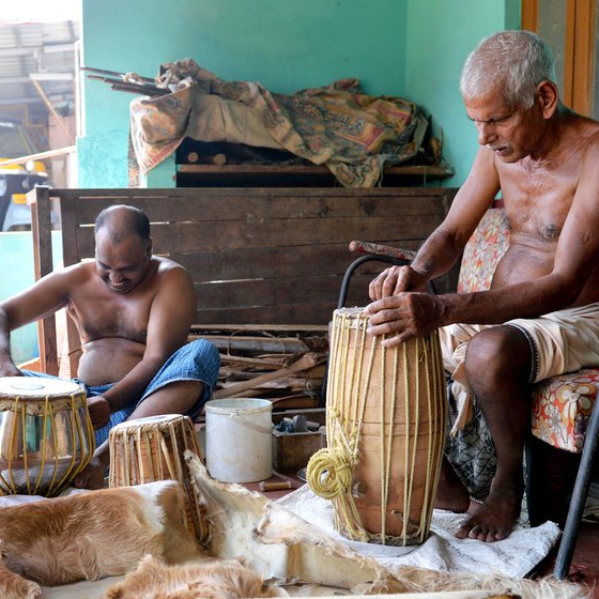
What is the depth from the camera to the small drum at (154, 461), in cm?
223.8
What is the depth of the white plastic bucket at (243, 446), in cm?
316.0
